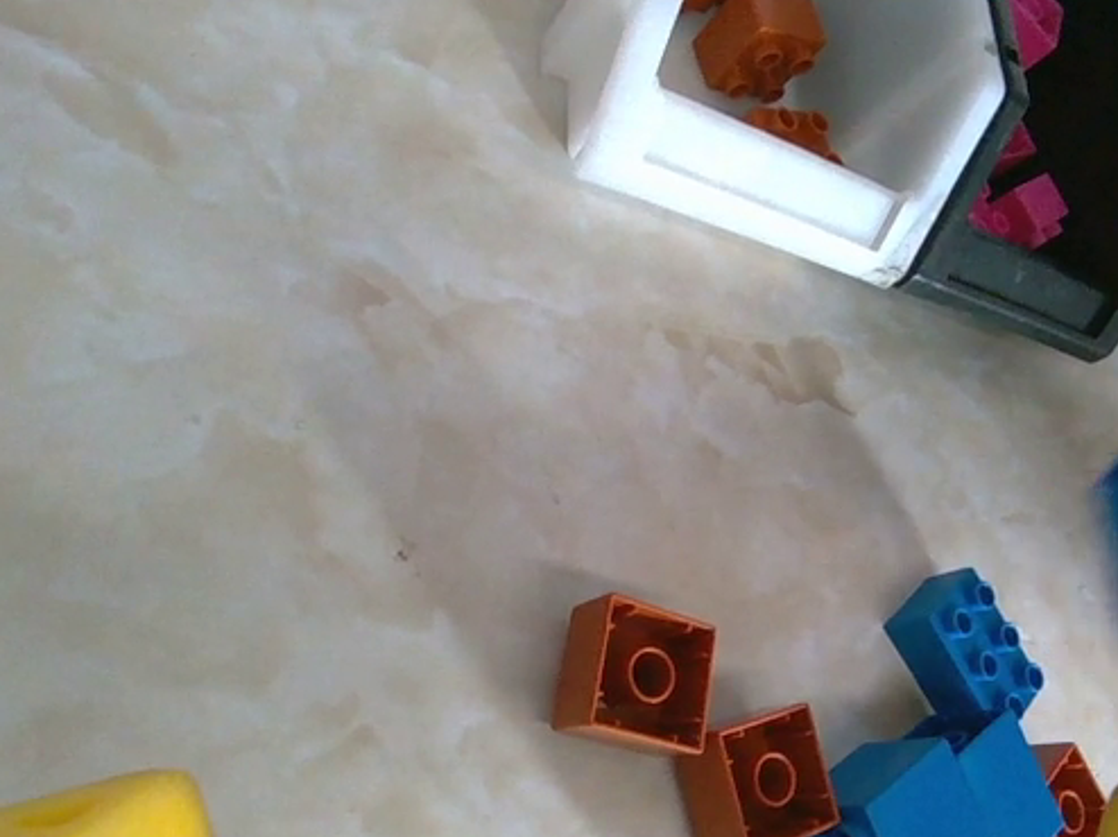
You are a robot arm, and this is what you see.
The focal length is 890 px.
Can you tell me if the orange lego near (632, 688) is right or left of the blue brick near (949, 632) in this shot?
left

Camera directions only: what left/right, up/down and forward/back move takes the blue brick near (949, 632) to the orange-brown lego brick near (763, 39)? I need it in cm.
left: 5.5, up: 19.5 and forward: 1.8

If the orange-brown lego brick near (763, 39) is your reference, is the orange lego near (632, 688) up or down in this image?
down

In terms of width, is the orange lego near (632, 688) smaller than 7 cm? Answer yes or no.
Yes

